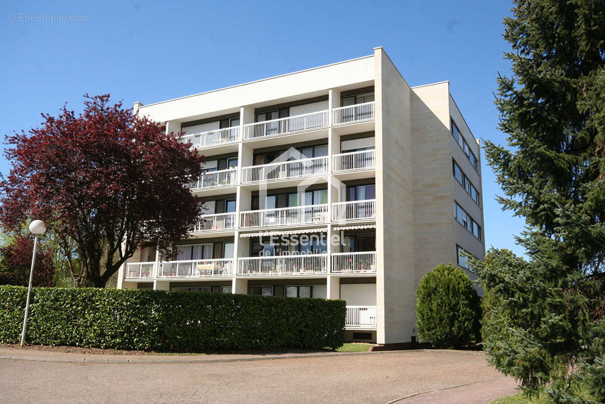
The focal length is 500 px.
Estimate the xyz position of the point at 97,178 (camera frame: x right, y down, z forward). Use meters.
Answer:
(-7.05, -0.81, 17.08)

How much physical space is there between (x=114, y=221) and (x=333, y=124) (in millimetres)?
13971

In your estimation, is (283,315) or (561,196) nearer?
(561,196)

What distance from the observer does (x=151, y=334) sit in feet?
49.9

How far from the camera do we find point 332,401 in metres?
8.79

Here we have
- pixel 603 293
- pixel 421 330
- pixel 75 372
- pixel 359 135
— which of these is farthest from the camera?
pixel 359 135

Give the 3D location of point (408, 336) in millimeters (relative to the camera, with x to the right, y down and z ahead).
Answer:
(5719, 7248, 26875)

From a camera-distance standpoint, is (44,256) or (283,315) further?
(44,256)

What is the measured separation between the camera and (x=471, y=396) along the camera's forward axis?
946cm

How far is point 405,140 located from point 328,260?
9.47 meters

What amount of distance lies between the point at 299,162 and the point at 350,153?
3817mm

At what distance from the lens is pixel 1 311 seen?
17.1 metres

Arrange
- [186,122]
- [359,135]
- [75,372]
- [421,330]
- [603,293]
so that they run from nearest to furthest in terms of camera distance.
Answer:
[603,293] < [75,372] < [421,330] < [359,135] < [186,122]

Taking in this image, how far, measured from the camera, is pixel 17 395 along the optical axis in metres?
8.52

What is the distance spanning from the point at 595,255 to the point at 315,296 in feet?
70.5

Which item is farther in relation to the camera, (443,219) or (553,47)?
(443,219)

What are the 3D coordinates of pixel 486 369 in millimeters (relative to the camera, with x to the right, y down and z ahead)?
(5276, 4813, 14250)

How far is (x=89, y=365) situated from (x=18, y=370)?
5.59 feet

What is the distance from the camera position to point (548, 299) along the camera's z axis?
731cm

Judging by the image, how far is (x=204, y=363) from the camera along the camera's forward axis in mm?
14031

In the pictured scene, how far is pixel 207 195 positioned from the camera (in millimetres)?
33031

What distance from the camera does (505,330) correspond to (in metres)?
8.05

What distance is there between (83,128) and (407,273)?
18.5 m
